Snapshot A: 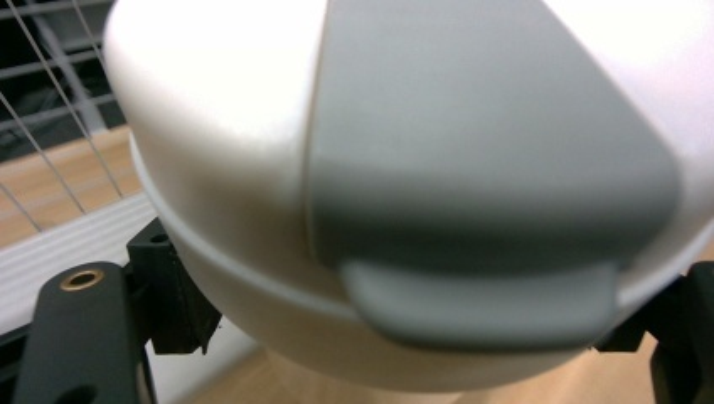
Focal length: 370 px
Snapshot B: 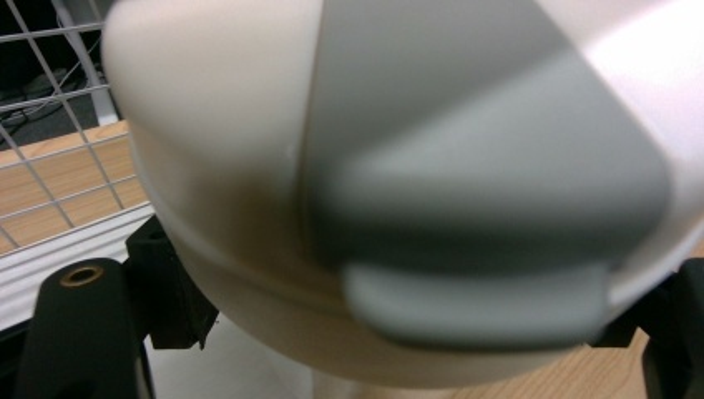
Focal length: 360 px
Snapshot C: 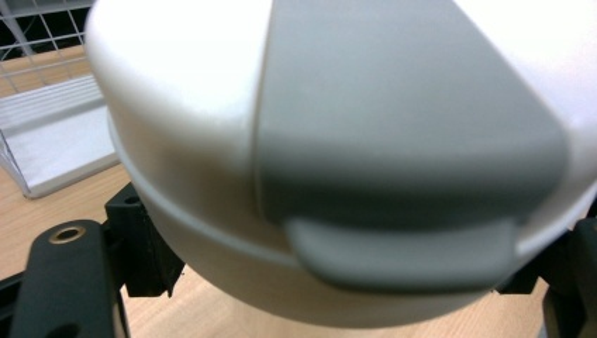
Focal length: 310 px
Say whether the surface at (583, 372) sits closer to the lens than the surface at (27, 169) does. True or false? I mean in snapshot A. true
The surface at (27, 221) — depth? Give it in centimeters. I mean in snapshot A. 25.0 cm
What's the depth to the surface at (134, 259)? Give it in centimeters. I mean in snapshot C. 7.7 cm
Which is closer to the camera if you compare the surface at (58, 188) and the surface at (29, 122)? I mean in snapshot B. the surface at (58, 188)
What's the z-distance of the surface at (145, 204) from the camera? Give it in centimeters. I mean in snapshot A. 25.2 cm
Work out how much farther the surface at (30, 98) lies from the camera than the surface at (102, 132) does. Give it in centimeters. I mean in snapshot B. 121.5 cm
